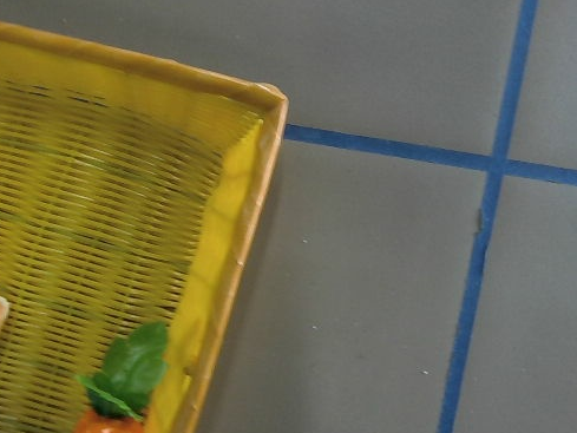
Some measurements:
does point (x=184, y=5) exceed 0.5m in distance from the camera
Answer yes or no.
no
does point (x=220, y=20) exceed 0.2m in distance from the camera
Answer yes or no.
yes
does point (x=574, y=149) exceed 0.25m in distance from the camera
Answer yes or no.
yes
does point (x=244, y=205) exceed 0.7m in distance from the camera
Answer yes or no.
no
